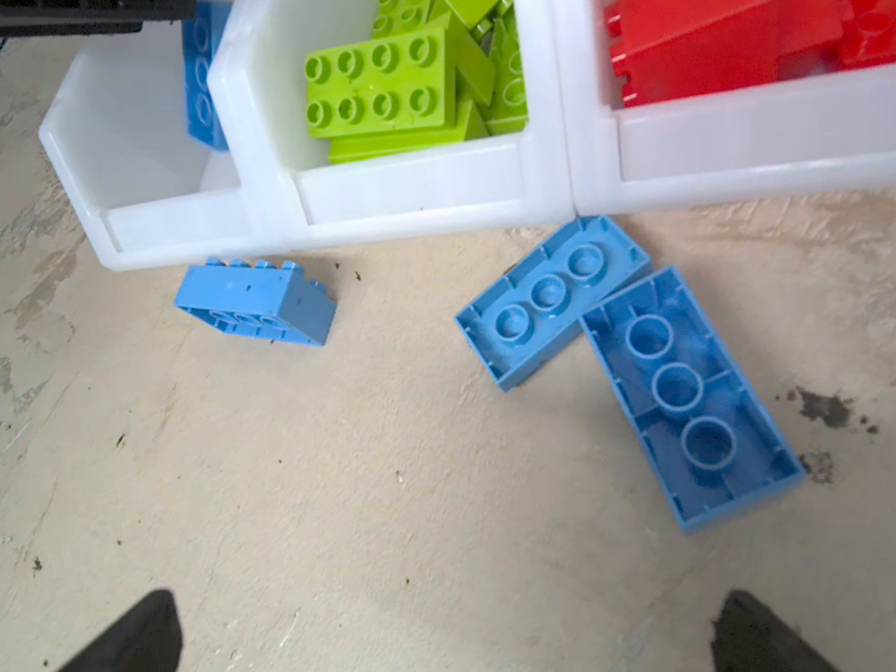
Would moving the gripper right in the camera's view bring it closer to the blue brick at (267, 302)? no
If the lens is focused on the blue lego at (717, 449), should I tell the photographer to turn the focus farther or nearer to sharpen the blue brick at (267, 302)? farther
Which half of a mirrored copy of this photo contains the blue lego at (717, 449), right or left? left
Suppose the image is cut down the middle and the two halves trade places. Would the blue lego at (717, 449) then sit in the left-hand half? yes
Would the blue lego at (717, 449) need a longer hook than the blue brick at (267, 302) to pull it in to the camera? no
